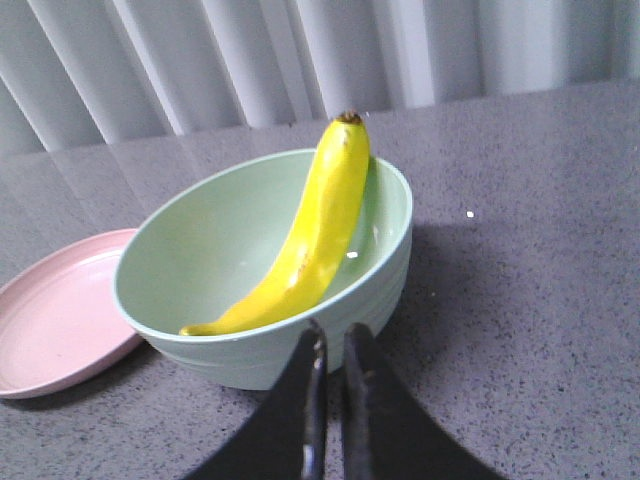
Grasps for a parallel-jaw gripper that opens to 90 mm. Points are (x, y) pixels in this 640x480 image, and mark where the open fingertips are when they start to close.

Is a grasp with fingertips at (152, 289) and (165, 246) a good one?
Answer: No

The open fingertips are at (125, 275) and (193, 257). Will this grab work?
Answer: Yes

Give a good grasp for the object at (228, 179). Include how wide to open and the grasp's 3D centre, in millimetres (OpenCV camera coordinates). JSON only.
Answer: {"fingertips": [[306, 322], [326, 385]], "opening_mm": 46, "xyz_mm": [-4, 63, 255]}

